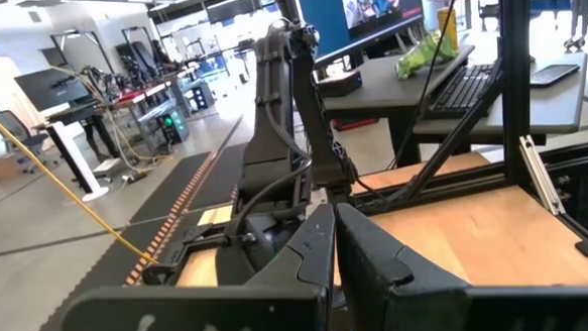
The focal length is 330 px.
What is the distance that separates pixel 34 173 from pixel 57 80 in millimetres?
2389

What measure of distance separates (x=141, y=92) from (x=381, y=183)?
4.670 metres

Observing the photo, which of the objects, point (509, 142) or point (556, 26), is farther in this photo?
point (556, 26)

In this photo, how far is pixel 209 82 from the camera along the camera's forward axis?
563.3 cm

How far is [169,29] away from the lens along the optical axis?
17.612 feet

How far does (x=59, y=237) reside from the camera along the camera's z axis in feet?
9.929

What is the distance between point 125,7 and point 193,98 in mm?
1704

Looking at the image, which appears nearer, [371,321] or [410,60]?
[371,321]

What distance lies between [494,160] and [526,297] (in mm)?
824

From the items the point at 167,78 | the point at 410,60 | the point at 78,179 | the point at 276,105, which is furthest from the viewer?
the point at 167,78

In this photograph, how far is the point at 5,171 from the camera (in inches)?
200.67

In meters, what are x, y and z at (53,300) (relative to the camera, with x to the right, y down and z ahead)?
(-1.570, 0.881, 2.161)

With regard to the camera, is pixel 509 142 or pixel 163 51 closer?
pixel 509 142

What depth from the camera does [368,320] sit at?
2.76 inches

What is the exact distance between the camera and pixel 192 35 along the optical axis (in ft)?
17.320

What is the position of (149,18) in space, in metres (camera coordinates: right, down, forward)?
(-2.340, -2.384, 5.349)

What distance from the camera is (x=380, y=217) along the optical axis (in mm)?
677

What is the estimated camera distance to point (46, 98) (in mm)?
3594

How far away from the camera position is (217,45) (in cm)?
534.6

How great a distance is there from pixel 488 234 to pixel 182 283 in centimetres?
58.7

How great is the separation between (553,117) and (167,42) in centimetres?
564.0

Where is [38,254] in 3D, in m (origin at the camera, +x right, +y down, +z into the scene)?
(-2.176, 0.762, 2.823)

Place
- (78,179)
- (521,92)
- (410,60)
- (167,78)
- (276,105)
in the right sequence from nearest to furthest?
(276,105)
(521,92)
(410,60)
(78,179)
(167,78)
